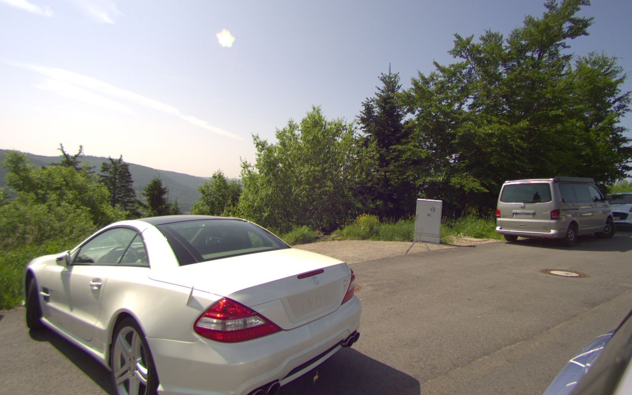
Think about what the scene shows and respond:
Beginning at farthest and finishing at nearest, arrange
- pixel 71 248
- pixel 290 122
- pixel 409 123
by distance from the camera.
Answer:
pixel 290 122
pixel 409 123
pixel 71 248

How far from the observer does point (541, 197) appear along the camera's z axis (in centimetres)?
991

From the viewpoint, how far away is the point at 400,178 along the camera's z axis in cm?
1797

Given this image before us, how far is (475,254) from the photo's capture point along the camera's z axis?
8.51 m

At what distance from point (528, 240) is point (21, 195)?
17.2 metres

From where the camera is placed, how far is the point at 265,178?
15868 millimetres

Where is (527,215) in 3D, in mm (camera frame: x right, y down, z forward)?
(6297, 522, 10221)

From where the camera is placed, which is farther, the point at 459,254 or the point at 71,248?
the point at 459,254

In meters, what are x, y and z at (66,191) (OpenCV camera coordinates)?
(-10.32, -0.25, 13.75)

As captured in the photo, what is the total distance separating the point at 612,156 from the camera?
21.1 m

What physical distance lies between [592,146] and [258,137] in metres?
17.9

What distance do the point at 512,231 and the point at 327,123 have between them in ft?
28.7

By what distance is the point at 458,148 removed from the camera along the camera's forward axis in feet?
59.3

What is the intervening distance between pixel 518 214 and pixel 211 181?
959 inches

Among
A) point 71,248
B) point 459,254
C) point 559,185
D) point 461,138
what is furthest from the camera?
point 461,138

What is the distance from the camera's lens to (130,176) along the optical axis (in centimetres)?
5585

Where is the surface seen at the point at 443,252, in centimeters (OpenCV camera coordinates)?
(329, 138, 885)

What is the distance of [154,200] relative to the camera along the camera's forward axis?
32666 mm

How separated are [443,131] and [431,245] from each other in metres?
9.66

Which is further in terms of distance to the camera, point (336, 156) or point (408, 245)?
point (336, 156)

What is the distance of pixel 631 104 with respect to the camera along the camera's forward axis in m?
19.6

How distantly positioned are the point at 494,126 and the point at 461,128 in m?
1.29

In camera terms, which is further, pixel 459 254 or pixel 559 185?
pixel 559 185
